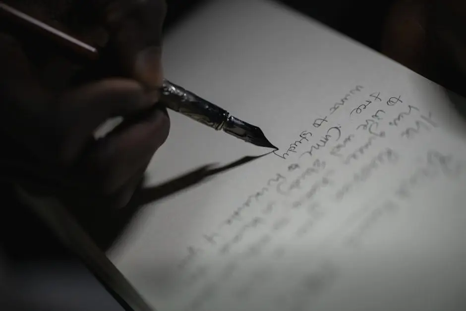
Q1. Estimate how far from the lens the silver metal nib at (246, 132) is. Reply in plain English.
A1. From where the picture was taken, the silver metal nib at (246, 132) is about 25.0 cm away.

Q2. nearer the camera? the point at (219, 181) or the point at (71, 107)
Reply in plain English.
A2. The point at (219, 181) and the point at (71, 107) differ in depth, and the closer of them is the point at (71, 107).

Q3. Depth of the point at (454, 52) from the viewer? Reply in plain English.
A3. In camera coordinates, the point at (454, 52) has a depth of 24.8 cm.

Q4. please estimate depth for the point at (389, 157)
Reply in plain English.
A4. From where the picture was taken, the point at (389, 157) is about 24.1 cm away.

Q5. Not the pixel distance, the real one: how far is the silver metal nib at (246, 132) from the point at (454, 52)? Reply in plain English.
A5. The Euclidean distance from the silver metal nib at (246, 132) to the point at (454, 52) measures 8.2 cm.

